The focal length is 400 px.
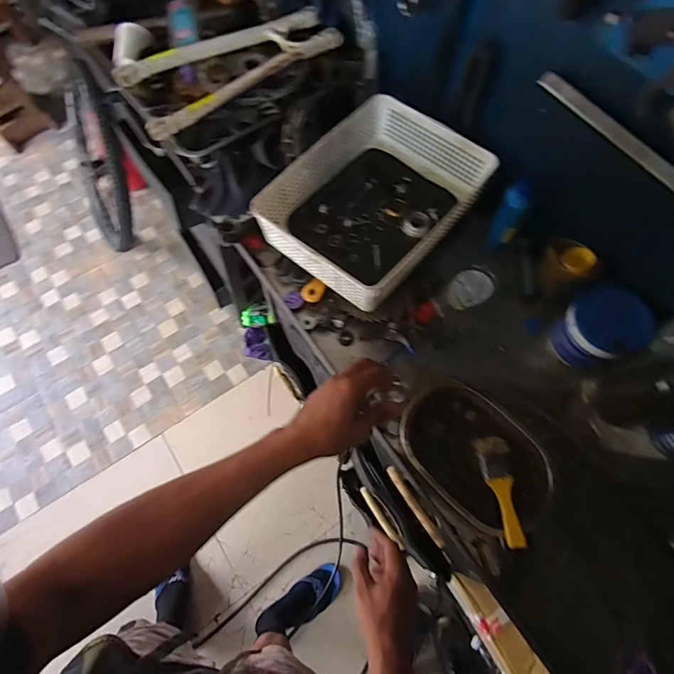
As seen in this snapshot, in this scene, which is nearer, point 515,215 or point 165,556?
point 165,556

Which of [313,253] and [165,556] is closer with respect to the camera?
[165,556]

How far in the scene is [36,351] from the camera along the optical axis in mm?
1519

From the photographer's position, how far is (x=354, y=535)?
1.243 m

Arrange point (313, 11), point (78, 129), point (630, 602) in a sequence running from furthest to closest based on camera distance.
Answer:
point (78, 129) → point (313, 11) → point (630, 602)

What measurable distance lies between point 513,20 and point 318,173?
33.9cm

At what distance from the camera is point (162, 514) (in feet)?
1.216

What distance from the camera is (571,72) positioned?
1.625 ft

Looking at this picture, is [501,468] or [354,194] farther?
[354,194]

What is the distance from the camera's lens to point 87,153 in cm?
168.6

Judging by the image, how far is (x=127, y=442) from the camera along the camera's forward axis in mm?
1402

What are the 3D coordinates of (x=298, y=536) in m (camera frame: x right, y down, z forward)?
(-0.122, 0.638, 1.276)

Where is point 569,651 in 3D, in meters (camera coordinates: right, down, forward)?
(0.286, 0.386, 0.489)

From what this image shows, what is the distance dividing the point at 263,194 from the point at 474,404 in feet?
1.467

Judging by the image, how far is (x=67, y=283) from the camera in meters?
1.645

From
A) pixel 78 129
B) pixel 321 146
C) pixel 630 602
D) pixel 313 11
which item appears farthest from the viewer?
pixel 78 129

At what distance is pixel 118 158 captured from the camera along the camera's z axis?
1260mm

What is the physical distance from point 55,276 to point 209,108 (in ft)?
4.540

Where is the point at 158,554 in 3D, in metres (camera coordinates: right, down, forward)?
(-0.164, 0.201, 0.368)

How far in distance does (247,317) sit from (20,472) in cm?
92.1

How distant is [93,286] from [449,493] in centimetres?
165.2

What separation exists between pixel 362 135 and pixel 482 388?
488 millimetres

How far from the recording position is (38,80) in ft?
6.596
